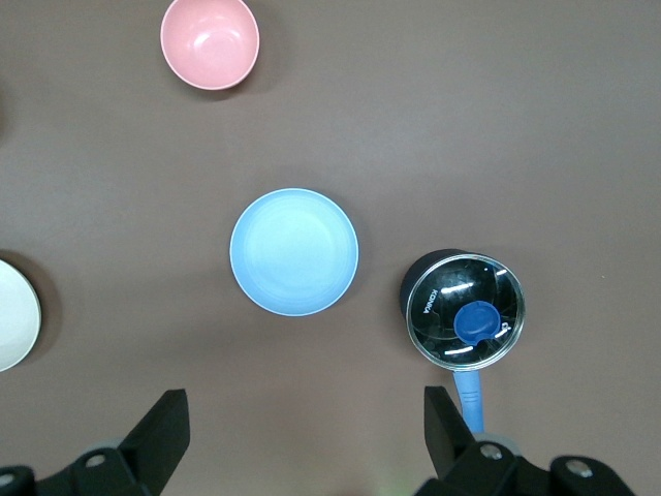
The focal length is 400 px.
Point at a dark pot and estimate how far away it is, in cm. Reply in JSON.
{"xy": [416, 273], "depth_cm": 60.0}
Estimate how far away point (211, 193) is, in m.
0.636
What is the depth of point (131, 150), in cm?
62.4
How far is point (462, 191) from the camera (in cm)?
63.7
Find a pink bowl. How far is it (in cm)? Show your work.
Position in the image: (209, 42)
Edge pixels: (161, 45), (259, 45)
Size in the image = 259 − 161 = 98 px
Real size ≈ 13.7 cm
Distance from the camera = focal length × real size / size in the image = 400 × 13.7 / 98 = 55.9 cm
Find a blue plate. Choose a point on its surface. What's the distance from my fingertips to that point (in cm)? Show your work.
Where the fingertips would meet: pixel (306, 395), depth ≈ 16.4 cm
Blue plate: pixel (294, 251), depth ≈ 64.7 cm
Forward = object depth − fingertip depth = 64.7 − 16.4 = 48.3 cm
Right of the fingertips ≈ -5.1 cm
Down from the fingertips ≈ -5.7 cm
Total distance = √(forward² + right² + down²) = √(48.3² + (-5.1)² + (-5.7)²) = 48.9 cm
